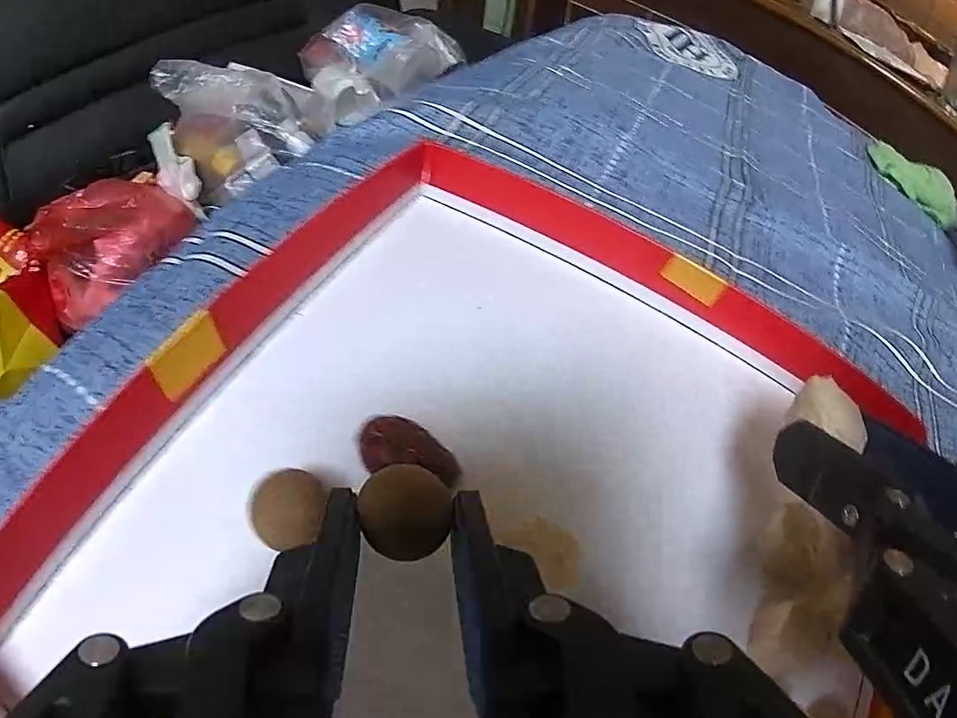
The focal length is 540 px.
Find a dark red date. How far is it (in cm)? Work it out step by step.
Position in the image: (407, 444)
Edge pixels: (357, 439), (455, 457)
Size in pixels = √((455 − 357)² + (457 − 439)²) = 100 px
Physical size ≈ 2.7 cm
Distance from the camera = focal length × physical size / size in pixels = 540 × 2.7 / 100 = 14.6 cm
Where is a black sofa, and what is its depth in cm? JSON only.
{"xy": [17, 63], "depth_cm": 58.4}
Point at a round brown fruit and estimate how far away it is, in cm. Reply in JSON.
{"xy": [404, 512], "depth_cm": 10.8}
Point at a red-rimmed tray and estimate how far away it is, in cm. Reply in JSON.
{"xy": [271, 309], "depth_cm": 17.4}
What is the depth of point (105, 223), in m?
0.518
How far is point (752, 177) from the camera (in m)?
0.298
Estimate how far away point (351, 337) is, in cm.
18.1
